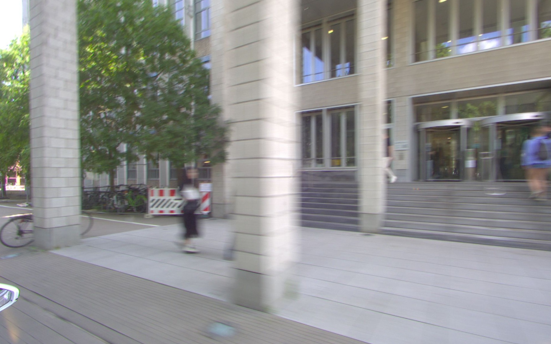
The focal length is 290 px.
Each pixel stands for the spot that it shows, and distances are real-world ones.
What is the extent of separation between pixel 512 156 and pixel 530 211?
606cm

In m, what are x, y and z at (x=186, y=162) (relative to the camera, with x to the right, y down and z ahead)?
(-2.88, -0.29, 9.44)

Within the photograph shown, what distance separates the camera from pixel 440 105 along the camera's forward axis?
48.3ft

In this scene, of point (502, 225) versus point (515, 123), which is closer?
point (502, 225)

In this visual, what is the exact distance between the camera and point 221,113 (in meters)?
10.2

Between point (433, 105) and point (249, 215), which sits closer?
point (249, 215)

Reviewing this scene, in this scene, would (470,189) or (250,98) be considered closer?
(250,98)

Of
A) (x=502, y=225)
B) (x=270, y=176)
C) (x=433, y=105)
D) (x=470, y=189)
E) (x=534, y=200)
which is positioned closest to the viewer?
(x=270, y=176)

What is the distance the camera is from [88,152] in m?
10.2

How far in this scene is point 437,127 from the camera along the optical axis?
1255 cm

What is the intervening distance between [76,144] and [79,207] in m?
1.34

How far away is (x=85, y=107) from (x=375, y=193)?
9548mm

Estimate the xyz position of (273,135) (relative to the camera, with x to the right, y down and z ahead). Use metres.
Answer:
(-0.02, -0.38, 3.14)

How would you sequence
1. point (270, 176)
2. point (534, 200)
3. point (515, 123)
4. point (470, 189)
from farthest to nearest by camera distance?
point (515, 123)
point (470, 189)
point (534, 200)
point (270, 176)

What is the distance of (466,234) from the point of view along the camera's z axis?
6.92 meters

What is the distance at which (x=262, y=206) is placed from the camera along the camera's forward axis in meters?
3.08

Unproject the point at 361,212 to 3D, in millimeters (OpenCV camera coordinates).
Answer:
(2361, 1073, 7885)

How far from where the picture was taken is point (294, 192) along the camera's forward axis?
352 centimetres

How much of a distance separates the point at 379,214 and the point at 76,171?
24.1 feet

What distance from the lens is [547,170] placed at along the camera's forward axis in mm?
7090

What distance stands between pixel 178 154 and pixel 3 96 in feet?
28.9

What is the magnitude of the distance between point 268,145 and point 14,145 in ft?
58.9

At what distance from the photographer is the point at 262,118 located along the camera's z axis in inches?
122
